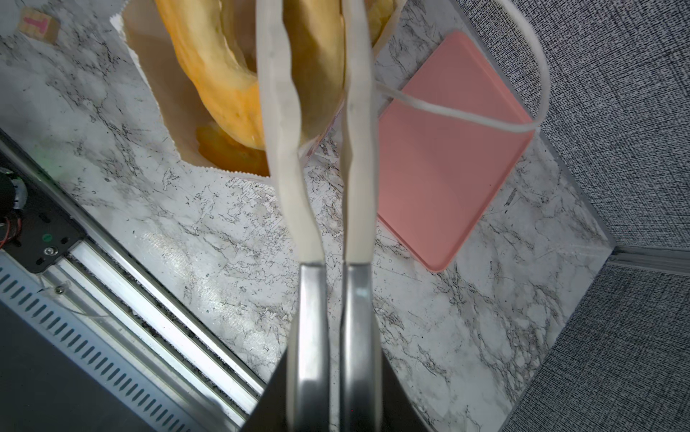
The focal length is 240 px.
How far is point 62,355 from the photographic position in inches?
12.58

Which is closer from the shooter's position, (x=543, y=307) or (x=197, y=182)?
(x=197, y=182)

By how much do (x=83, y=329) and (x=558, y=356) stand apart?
2.972 feet

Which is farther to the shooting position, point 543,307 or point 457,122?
point 543,307

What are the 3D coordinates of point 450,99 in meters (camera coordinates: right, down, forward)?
(0.228, -0.199, 0.475)

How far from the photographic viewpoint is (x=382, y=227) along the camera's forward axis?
0.436 m

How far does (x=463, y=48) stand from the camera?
485 millimetres

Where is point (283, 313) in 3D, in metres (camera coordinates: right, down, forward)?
(-0.084, 0.160, 0.390)

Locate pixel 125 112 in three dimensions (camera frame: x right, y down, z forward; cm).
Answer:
(-30.0, -12.8, 34.6)

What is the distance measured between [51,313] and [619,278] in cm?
109.6

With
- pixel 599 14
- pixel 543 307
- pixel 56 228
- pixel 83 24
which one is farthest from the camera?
pixel 543 307

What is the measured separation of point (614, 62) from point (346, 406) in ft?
2.116

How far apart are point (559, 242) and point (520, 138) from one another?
23.6cm

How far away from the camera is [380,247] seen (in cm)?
43.4

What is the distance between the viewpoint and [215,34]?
0.313 feet

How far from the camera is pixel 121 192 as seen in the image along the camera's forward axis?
0.342 metres

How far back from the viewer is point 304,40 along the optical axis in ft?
0.268

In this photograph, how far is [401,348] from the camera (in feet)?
1.438

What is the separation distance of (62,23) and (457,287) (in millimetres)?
738

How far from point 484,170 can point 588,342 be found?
0.446 m

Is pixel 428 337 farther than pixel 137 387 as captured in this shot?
Yes

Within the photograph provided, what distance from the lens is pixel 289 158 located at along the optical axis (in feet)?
0.224

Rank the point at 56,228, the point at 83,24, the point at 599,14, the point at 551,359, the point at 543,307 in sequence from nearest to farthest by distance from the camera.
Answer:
the point at 56,228 < the point at 83,24 < the point at 599,14 < the point at 543,307 < the point at 551,359
